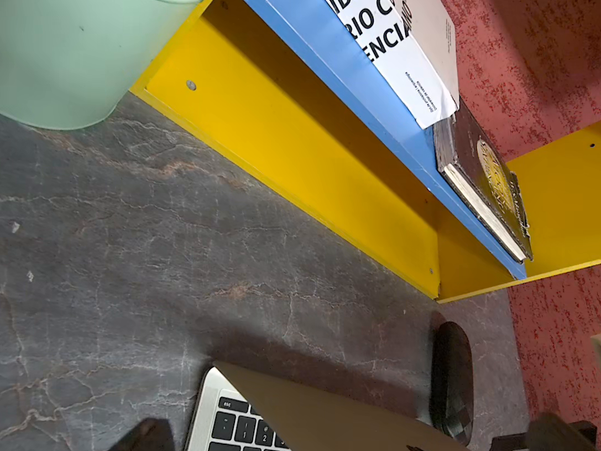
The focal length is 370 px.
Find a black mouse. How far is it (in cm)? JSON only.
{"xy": [454, 370], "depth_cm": 51.9}
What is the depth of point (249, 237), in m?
0.36
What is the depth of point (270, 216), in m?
0.39
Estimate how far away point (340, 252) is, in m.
0.46
